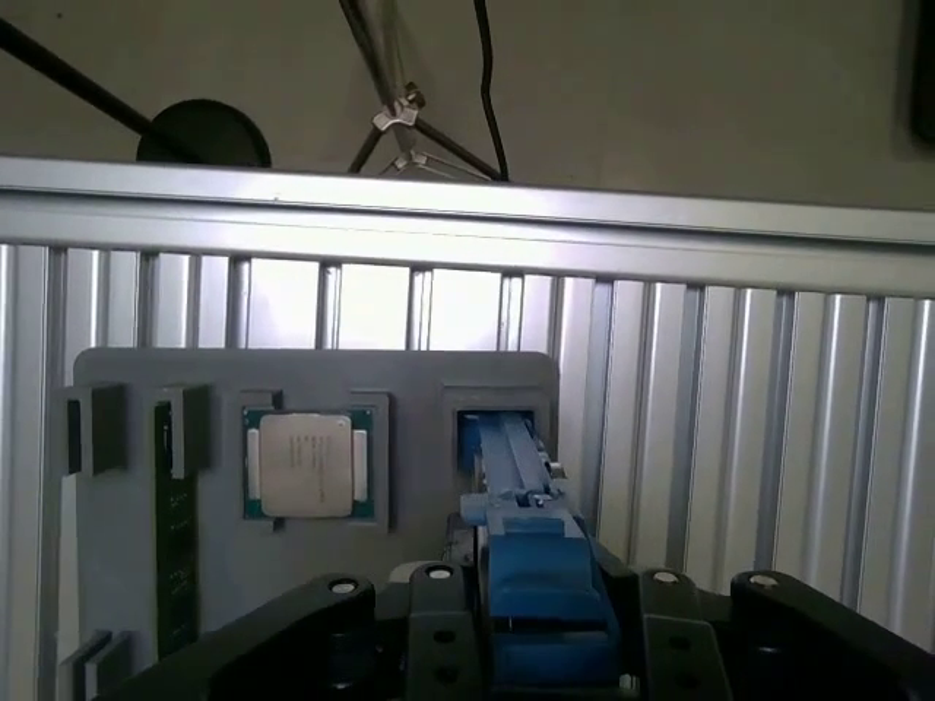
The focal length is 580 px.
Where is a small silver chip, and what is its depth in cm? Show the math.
Pixel: (307, 449)
Edges: (306, 414), (306, 517)
Size in pixels = 517 − 414 = 103 px
Actual size ≈ 4.2 cm
Depth = focal length × actual size / size in pixels = 580 × 4.2 / 103 = 23.7 cm
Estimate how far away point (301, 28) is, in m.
1.049
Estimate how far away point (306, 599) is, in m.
0.103
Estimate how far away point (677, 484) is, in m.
0.257
